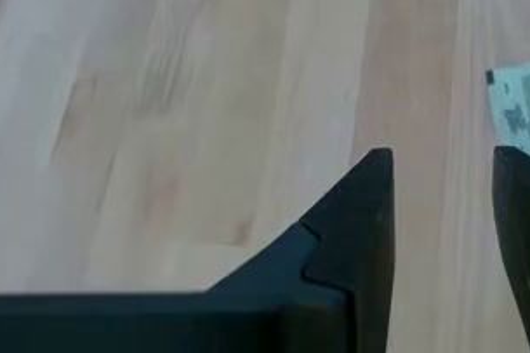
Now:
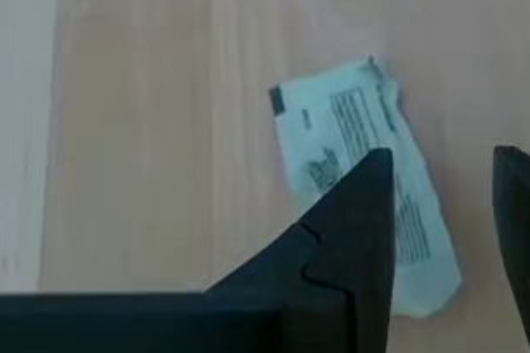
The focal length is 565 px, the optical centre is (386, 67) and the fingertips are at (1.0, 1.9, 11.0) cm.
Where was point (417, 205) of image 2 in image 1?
out of view
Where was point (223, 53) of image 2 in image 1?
[461, 49]
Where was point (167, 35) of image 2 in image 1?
[430, 38]
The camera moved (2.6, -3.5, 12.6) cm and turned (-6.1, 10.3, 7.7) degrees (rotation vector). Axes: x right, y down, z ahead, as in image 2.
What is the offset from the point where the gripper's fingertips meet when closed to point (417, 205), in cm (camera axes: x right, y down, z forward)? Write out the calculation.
Match in image 1: out of view, so can't triangulate
Depth: about 12.7 cm
Right of the camera = (x - centre x) * depth / focal length = (417 - 386) * 12.7 / 565 = 0.7 cm
Down from the camera = (y - centre y) * depth / focal length = (205 - 67) * 12.7 / 565 = 3.1 cm
From the fingertips = (right, down, depth) - fingertips = (0.7, 3.1, 12.7) - (1.0, 1.9, 11.0) = (-0.3, 1.2, 1.7) cm
If I closed now, would that point be between the fingertips? maybe
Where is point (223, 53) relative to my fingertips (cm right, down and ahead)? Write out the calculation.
Match in image 1: (461, 49)
Lens distortion: small
Corrected for the turn = (461, 49) rotated by (6.1, -10.3, -7.7) degrees = (352, -14)
Shift in x = 352 - 223 = 129 px
Pixels from centre = 352 - 386 = -34 px
Depth = (focal length * move right - pixels from centre * move ahead) / shift = (565 * 2.6 - (-34) * 12.6) / 129 = (1469 - (-428.4)) / 129 = 1897.4 / 129 = 14.7 cm
Right of the camera = (x - centre x) * depth / focal length = (223 - 386) * 14.7 / 565 = -4.2 cm
Down from the camera = (y - centre y) * depth / focal length = (53 - 67) * 14.7 / 565 = -0.4 cm
From the fingertips = (right, down, depth) - fingertips = (-4.2, -0.4, 14.7) - (1.0, 1.9, 11.0) = (-5.2, -2.3, 3.7) cm
If I closed now, would that point be between the fingertips? no
